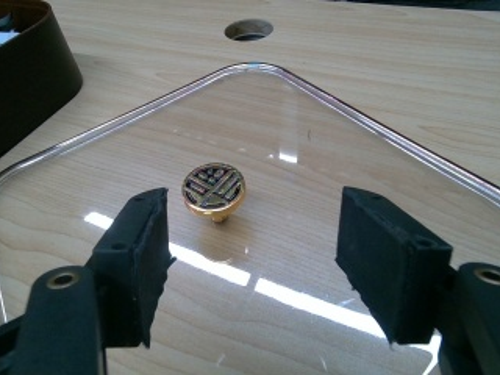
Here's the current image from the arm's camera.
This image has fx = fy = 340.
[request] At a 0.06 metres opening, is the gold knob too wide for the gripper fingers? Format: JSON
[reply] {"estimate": false}
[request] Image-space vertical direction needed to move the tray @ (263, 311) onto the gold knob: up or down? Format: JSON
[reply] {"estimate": "up"}
